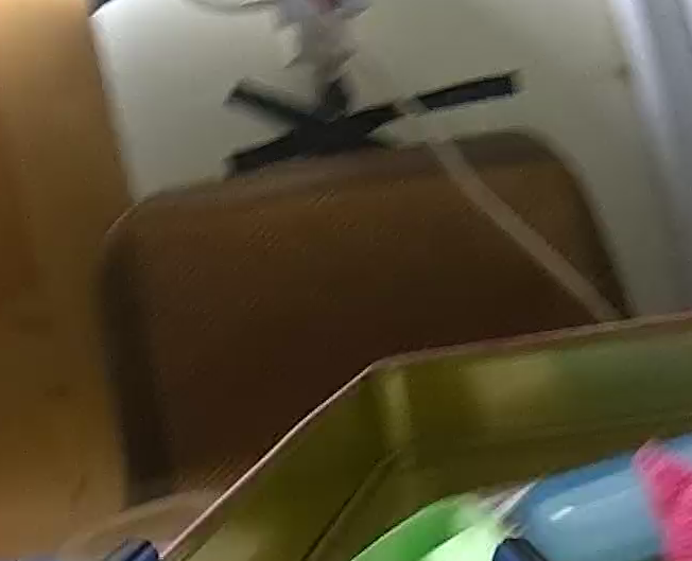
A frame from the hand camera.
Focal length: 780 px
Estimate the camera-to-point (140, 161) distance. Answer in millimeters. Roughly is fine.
roughly 592 mm
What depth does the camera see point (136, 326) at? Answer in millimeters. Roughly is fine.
roughly 564 mm
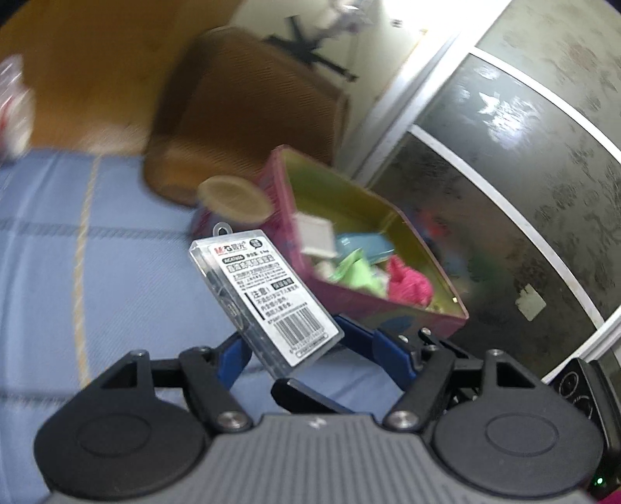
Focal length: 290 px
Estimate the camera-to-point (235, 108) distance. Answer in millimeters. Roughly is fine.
roughly 411 mm
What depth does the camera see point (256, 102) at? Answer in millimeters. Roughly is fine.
roughly 422 mm
